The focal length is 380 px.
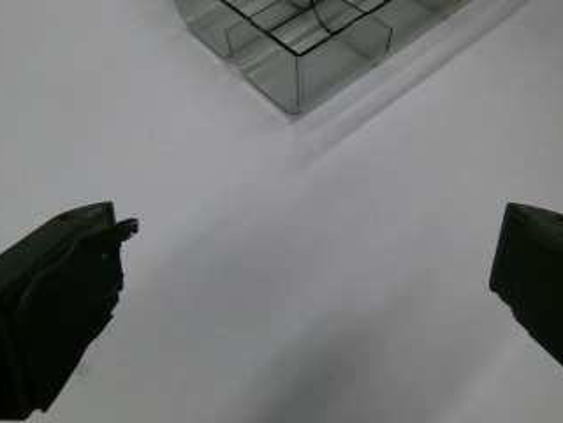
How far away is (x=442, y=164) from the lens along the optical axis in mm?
185

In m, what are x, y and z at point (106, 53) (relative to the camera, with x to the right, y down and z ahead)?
(-0.112, -0.101, 0.243)

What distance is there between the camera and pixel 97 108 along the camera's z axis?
0.723 ft

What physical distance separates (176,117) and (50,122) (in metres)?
0.076

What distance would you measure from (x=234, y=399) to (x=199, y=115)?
144mm

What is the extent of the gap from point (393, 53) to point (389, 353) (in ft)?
0.543

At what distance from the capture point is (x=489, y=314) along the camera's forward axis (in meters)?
0.150

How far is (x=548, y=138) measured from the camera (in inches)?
7.37

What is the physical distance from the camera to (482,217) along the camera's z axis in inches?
6.69

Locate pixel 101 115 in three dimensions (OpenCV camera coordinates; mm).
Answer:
(-104, -55, 217)

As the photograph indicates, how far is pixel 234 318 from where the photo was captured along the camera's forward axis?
15.7 cm

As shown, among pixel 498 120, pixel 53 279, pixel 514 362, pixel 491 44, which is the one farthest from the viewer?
pixel 491 44

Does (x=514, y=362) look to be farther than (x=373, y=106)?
No

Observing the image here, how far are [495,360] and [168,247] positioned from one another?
0.141 m

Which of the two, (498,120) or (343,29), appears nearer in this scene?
(343,29)

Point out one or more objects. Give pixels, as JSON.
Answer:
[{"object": "box", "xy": [301, 53]}]

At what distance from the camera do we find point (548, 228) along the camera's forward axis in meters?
0.076

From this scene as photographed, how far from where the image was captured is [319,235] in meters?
0.172
